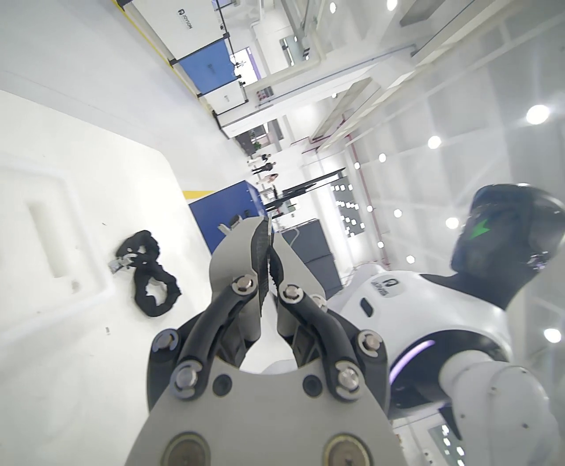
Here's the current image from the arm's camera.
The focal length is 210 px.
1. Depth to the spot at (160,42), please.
305.7 cm
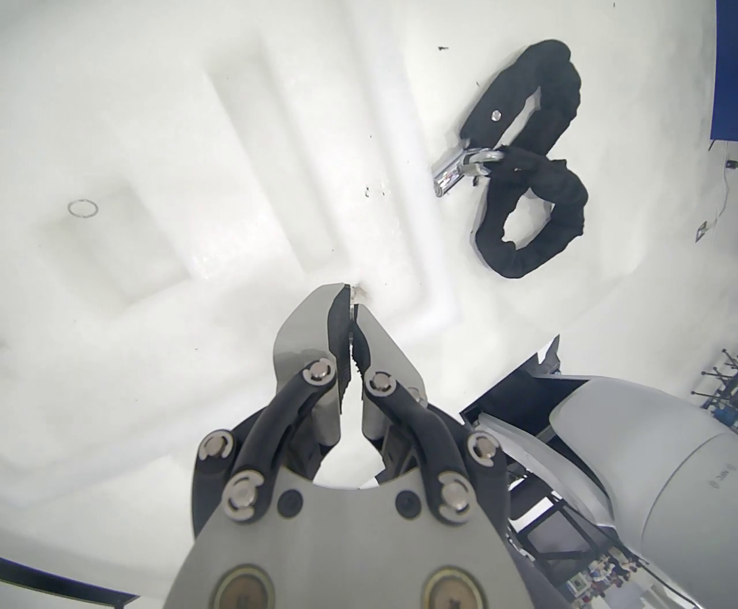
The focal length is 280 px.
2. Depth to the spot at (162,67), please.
10.8 cm
